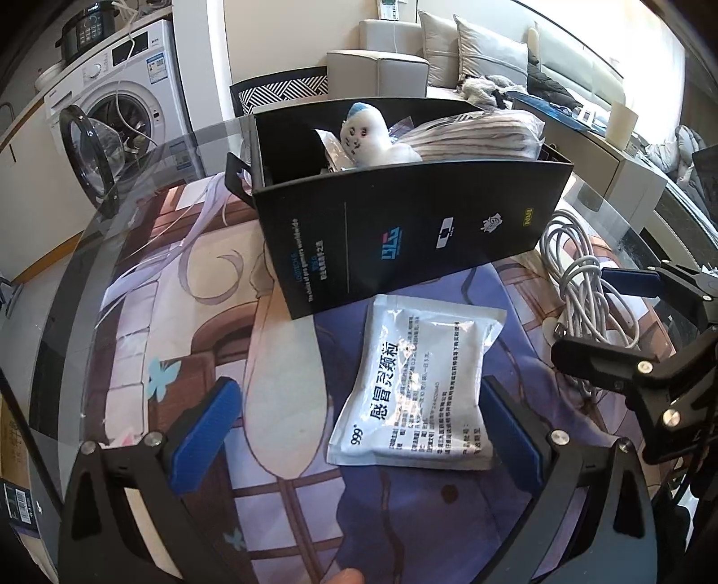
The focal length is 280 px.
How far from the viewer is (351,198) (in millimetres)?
93

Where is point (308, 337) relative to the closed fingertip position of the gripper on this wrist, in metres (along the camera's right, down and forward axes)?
(-0.023, -0.016, 0.001)

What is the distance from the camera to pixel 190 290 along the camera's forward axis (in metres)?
0.149

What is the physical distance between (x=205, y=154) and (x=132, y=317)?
0.914ft

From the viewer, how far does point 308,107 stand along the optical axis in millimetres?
152

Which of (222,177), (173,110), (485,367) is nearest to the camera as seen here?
(485,367)

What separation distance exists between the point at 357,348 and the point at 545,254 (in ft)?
0.478

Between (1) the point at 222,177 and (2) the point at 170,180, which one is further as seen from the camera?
(2) the point at 170,180

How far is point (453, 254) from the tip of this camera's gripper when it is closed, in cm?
7.8

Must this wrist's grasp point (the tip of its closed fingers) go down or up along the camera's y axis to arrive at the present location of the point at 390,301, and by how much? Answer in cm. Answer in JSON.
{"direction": "up", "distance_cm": 3.4}

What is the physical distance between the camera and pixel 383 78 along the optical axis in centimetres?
64.6

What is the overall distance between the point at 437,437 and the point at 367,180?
0.325ft

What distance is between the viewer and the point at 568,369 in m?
0.095

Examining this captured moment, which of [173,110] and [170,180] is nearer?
[170,180]

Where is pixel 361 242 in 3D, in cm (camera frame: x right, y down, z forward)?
(0.1, -2.3, 11.1)

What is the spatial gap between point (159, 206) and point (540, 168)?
31.3 cm

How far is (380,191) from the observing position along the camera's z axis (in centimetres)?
9.4

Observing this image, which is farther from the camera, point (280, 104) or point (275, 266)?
point (280, 104)

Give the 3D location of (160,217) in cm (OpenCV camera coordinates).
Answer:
(-18.3, -7.6, 20.1)

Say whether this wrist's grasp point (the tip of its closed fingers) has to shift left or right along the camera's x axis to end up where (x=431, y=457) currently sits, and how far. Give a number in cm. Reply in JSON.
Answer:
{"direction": "right", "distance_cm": 2.9}

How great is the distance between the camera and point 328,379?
119 millimetres

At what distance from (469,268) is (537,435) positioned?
112 millimetres

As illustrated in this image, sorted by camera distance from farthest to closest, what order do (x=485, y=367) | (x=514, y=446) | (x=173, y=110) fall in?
(x=173, y=110)
(x=485, y=367)
(x=514, y=446)

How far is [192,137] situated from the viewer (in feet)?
1.220

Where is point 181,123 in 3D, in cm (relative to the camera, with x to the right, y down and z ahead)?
(-64.1, -63.8, 70.1)

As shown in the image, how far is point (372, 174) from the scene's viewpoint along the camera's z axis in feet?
0.288

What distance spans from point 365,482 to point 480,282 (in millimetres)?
123
